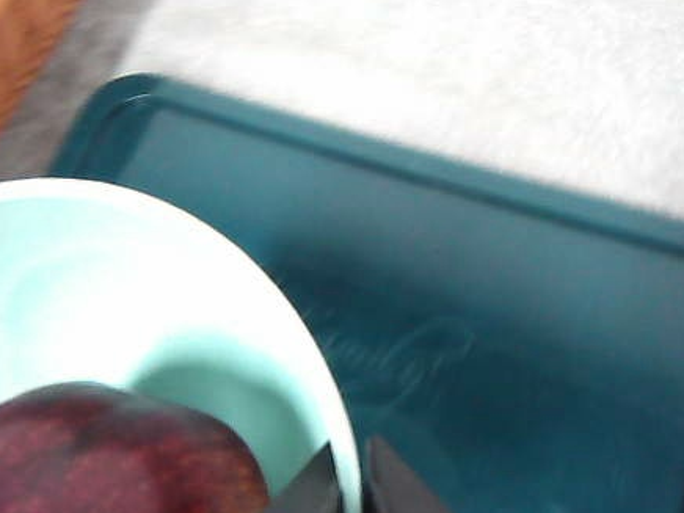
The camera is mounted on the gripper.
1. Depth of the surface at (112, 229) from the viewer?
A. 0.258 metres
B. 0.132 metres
B
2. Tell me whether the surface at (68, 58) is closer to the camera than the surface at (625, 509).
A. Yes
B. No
B
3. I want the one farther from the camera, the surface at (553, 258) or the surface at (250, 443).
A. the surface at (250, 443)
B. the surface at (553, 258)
B
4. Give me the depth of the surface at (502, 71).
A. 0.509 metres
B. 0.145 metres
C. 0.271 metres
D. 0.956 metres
C
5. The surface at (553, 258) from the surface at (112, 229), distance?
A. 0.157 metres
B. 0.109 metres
A
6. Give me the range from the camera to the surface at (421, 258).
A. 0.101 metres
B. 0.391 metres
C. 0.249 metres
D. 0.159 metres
C
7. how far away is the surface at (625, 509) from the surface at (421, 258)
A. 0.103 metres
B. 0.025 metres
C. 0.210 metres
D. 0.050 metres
A
